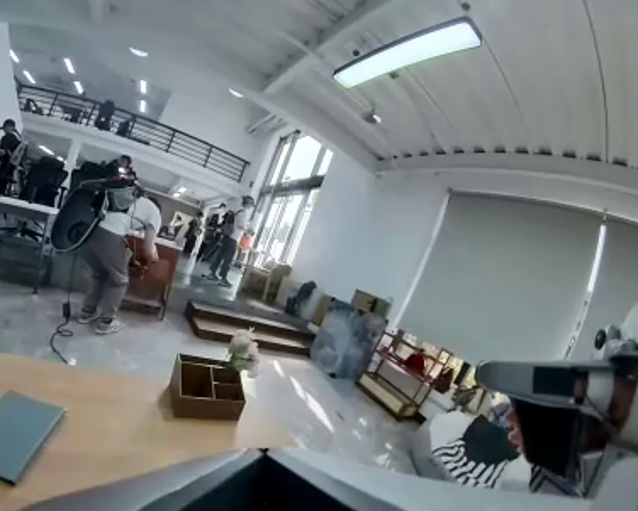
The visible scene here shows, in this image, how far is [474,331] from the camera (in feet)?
7.741

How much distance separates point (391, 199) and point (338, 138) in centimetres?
103.3

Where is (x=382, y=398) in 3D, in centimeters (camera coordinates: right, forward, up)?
(66.8, 222.8, -132.9)

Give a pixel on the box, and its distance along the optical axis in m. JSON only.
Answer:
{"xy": [207, 386], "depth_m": 0.597}

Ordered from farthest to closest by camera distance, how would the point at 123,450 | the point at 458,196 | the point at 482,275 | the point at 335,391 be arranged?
the point at 458,196 → the point at 482,275 → the point at 335,391 → the point at 123,450

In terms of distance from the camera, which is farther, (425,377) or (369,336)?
(369,336)

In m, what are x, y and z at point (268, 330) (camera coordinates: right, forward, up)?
(-0.567, 2.833, -0.864)

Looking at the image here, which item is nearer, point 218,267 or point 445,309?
point 445,309

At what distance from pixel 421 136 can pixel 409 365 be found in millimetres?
2470

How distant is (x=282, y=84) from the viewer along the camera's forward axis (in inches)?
97.01

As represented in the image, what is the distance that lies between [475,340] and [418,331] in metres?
0.612

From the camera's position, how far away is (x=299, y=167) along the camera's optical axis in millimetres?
5228

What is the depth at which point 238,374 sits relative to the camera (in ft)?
2.169

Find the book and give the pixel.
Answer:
(9, 433)

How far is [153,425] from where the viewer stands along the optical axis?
0.414 metres

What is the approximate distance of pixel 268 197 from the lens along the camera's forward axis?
5402 millimetres

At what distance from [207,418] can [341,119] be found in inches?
133.67

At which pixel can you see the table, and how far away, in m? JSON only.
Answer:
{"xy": [114, 430], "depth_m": 0.338}

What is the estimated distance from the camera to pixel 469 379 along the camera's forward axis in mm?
2188

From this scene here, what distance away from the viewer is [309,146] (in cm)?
524.7
